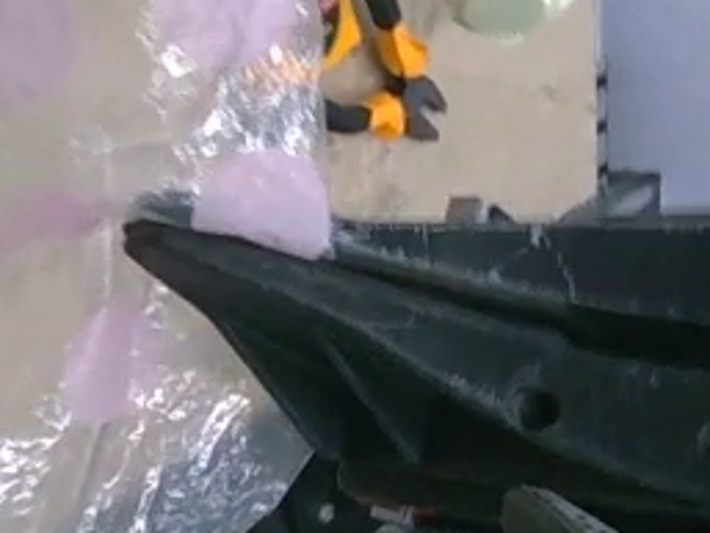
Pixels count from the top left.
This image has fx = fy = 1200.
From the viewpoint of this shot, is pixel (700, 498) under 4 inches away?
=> Nope.
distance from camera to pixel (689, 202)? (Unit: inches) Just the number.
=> 32.3
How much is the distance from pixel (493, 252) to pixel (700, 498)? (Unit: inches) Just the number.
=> 2.2
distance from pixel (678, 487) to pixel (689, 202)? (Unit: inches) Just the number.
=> 25.0
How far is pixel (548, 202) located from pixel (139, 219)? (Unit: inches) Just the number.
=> 20.7
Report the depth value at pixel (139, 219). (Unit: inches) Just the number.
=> 8.9
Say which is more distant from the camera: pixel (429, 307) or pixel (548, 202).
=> pixel (548, 202)
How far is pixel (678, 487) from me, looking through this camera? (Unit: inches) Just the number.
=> 8.3
